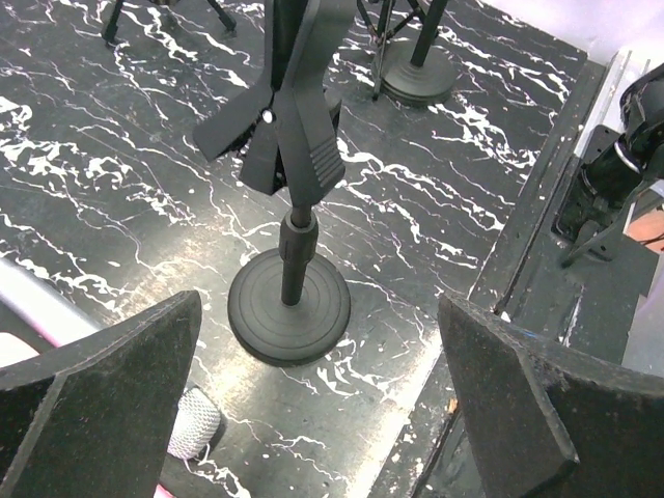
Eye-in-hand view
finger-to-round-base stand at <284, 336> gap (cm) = 20.3
